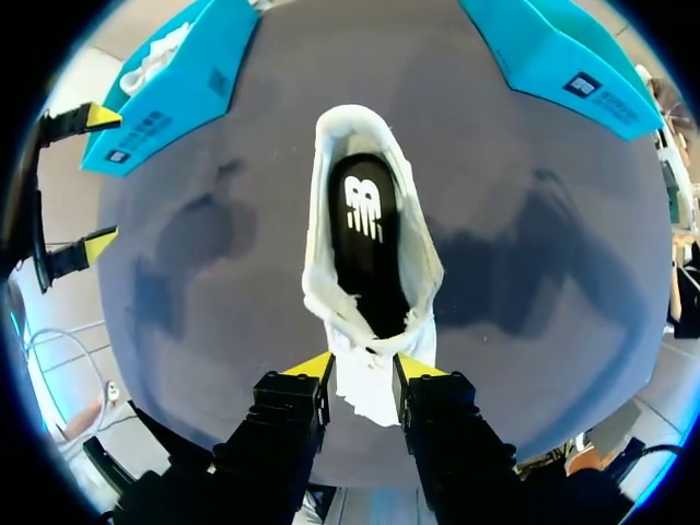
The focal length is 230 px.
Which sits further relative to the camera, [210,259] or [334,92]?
[210,259]

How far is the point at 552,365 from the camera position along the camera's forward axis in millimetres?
231

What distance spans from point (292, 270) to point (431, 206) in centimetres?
16.6

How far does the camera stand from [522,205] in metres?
0.218

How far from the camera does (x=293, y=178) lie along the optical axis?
0.781 feet

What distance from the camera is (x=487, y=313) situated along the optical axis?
0.767 feet

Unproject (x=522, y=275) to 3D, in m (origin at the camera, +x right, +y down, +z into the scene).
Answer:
(0.184, 0.007, 0.226)

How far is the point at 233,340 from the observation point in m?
0.266

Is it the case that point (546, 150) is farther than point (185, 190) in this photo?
No

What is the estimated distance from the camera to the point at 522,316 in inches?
9.05

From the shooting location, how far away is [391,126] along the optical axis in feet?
0.732

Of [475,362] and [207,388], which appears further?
[207,388]

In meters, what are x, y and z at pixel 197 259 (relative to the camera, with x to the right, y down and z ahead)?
(-0.234, -0.013, 0.260)

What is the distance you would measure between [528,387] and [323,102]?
1.548 feet

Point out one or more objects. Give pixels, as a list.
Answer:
- white tongue [364,378]
- black insole [364,235]

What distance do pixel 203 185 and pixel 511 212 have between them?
15.62 inches

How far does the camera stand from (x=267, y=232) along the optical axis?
24.7 cm

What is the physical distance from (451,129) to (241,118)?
0.276 meters
